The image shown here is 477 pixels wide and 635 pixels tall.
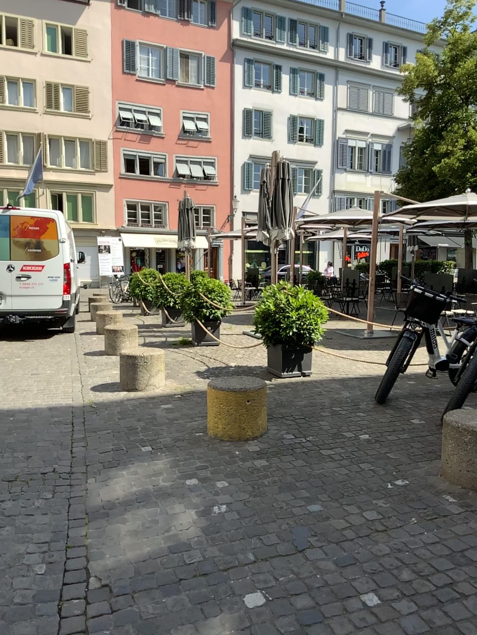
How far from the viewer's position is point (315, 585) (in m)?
2.32

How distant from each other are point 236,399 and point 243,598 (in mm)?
2029

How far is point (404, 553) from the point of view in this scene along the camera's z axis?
257 centimetres

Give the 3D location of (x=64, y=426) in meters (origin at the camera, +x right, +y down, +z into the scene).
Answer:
(-1.47, 0.94, 4.46)

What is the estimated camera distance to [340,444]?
405cm

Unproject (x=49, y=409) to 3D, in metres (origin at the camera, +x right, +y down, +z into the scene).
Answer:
(-1.76, 0.87, 4.90)

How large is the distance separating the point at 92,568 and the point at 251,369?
2.48 m

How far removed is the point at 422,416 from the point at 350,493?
179 centimetres

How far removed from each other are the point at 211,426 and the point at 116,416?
992mm

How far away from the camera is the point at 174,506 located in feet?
10.1

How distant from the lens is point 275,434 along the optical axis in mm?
4285

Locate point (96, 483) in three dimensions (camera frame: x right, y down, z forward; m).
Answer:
(-0.90, 1.07, 3.36)

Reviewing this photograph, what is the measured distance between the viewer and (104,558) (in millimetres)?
2543

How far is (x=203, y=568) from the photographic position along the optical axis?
247 cm

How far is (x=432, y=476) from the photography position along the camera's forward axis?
3484mm

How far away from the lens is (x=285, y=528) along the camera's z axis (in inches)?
111
